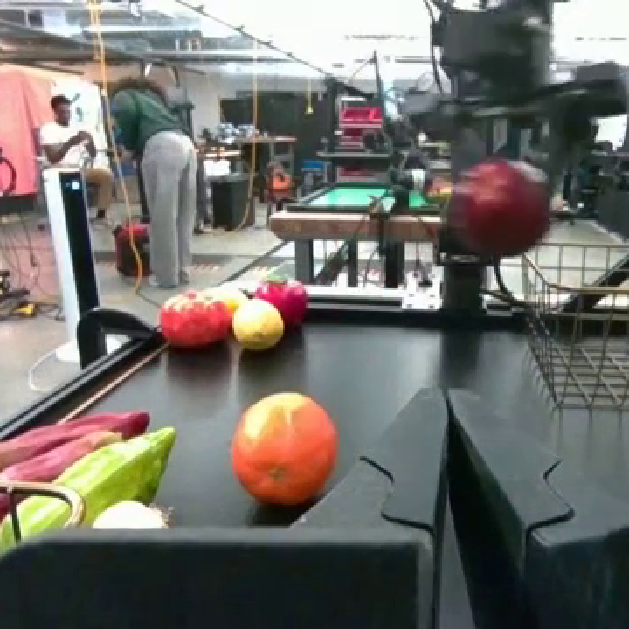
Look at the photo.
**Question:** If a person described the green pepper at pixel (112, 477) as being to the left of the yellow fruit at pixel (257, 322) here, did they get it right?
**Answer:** yes

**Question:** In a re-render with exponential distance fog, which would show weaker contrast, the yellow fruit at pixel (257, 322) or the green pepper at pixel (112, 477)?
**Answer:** the yellow fruit

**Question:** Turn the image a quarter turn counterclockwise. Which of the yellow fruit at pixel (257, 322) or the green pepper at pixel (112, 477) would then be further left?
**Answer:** the yellow fruit

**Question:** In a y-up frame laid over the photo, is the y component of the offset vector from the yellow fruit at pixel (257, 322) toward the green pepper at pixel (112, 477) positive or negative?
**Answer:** negative

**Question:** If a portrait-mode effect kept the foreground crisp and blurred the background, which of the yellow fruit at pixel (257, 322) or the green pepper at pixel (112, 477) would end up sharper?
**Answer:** the green pepper

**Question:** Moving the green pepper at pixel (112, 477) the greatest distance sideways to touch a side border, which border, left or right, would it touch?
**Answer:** right

